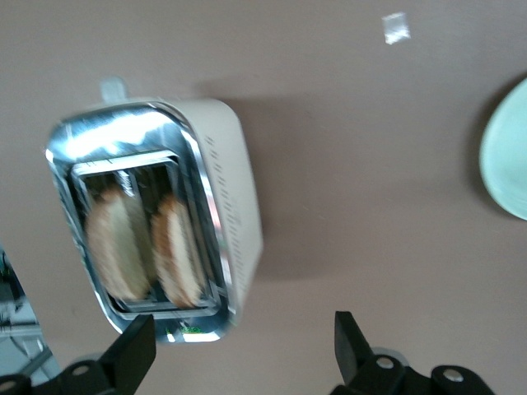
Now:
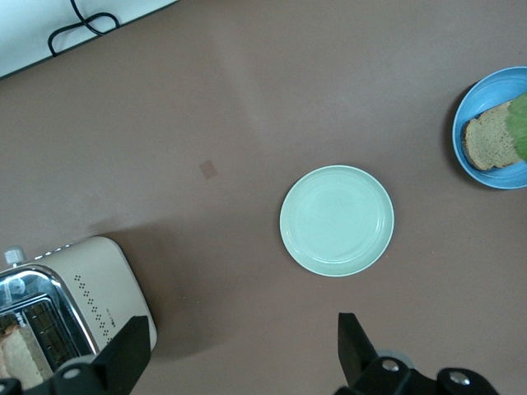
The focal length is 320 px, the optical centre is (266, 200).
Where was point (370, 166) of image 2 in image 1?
out of view
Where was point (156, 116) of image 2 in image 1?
out of view
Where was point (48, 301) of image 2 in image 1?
[173, 165]
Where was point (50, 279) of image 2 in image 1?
[181, 128]
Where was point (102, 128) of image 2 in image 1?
out of view
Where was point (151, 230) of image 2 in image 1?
[286, 107]
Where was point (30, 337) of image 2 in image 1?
[139, 214]
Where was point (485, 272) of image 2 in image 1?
out of view
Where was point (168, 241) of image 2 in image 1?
[305, 127]
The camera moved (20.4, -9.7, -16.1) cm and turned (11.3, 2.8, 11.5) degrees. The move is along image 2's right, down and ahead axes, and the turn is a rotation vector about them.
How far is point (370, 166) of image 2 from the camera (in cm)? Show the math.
Match in image 1: out of view, so can't triangulate
Estimated depth ≈ 56.5 cm
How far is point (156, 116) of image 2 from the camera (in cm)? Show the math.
Match in image 1: out of view, so can't triangulate
Estimated depth ≈ 57.0 cm
